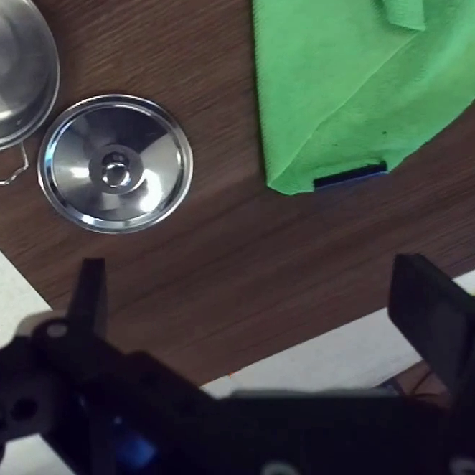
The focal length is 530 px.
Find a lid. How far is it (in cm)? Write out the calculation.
Position in the image: (115, 165)
Edges: (39, 163), (192, 163)
Apparent size = 192 - 39 = 153 px
Physical size ≈ 9.4 cm
Distance = focal length × physical size / apparent size = 530 × 9.4 / 153 = 32.6 cm
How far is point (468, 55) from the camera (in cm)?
30.0
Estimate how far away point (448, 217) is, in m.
0.365
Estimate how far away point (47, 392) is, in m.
0.101
